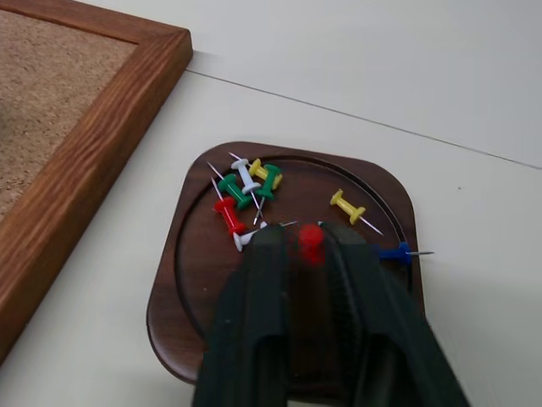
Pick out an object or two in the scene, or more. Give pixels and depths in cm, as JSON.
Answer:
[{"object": "red pushpin", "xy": [312, 240], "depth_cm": 9.2}, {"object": "tray", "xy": [195, 280], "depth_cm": 11.0}]

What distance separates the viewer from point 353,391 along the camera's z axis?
64 mm

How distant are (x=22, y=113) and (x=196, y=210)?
8.5 centimetres

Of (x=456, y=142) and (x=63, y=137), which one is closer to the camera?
(x=63, y=137)

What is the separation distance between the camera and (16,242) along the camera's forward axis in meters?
0.10

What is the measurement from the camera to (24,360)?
0.329 feet

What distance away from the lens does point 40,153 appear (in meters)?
0.13

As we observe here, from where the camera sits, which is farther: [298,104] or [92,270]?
[298,104]

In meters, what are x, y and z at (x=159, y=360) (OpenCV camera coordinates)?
(-0.031, 0.046, 0.097)

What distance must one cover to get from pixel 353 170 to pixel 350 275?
0.08 metres

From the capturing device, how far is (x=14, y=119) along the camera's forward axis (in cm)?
13.3

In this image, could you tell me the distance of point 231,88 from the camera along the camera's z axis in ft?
0.57

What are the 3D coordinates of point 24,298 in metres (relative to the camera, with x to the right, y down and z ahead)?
(-0.074, 0.029, 0.102)

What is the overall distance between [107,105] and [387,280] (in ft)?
0.42

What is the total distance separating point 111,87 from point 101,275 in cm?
8.0

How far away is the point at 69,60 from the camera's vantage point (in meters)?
0.15

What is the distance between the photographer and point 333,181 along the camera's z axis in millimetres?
137

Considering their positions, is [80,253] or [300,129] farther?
[300,129]
